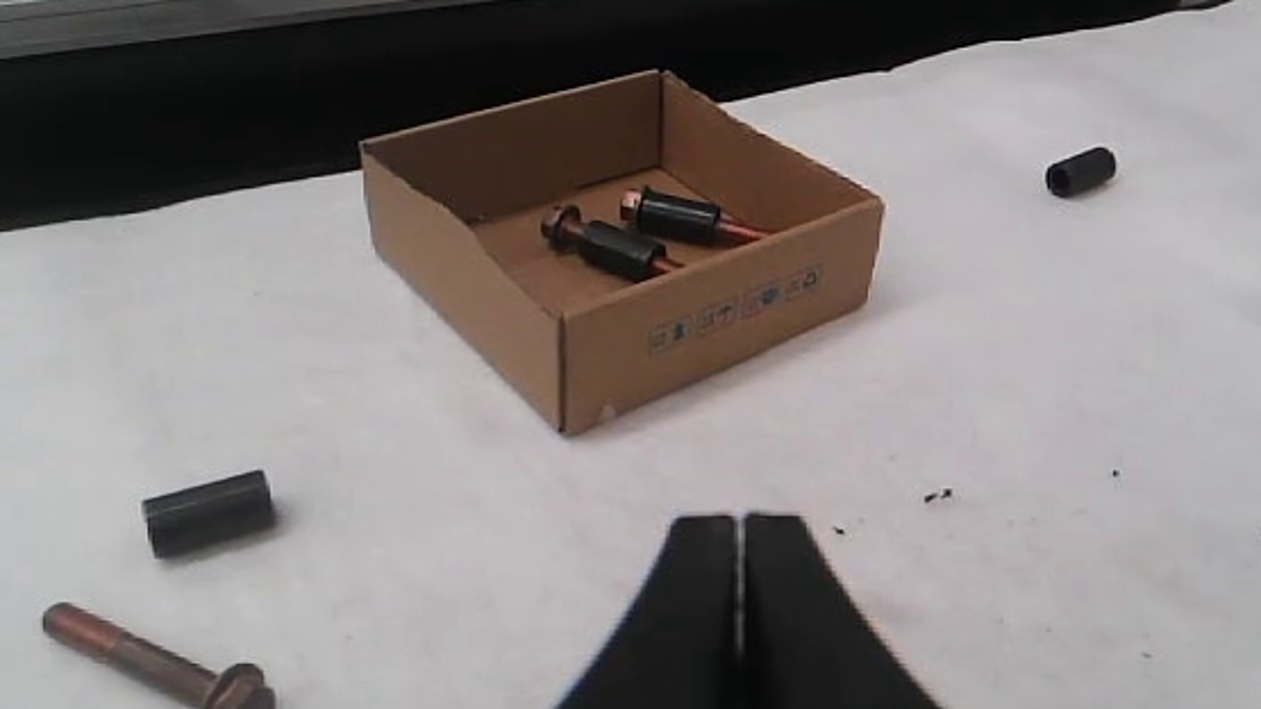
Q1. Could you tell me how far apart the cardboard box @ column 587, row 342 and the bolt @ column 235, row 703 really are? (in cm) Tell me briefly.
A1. 14.7 centimetres

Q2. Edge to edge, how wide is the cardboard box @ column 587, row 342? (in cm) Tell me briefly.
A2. roughly 17.5 centimetres

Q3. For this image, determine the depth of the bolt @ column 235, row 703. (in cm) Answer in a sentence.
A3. The bolt @ column 235, row 703 sits about 27.0 centimetres away.

